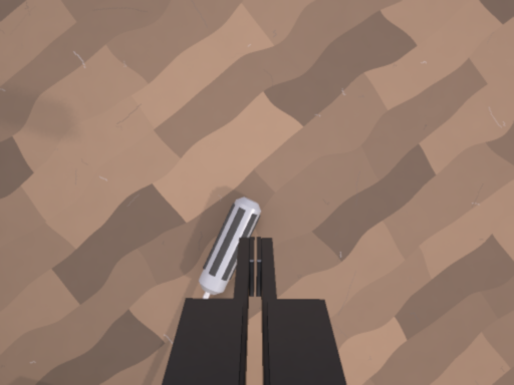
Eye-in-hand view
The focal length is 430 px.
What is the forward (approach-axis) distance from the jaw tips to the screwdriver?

63 millimeters ahead.

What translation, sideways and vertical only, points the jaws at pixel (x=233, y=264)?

Jog 12 millimeters to the left and 39 millimeters down.

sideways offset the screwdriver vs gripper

It's 14 millimeters to the left.

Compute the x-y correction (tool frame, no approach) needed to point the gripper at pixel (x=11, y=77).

About 124 millimeters to the left and 51 millimeters up.

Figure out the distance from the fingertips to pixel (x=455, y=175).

Looks like 144 millimeters.

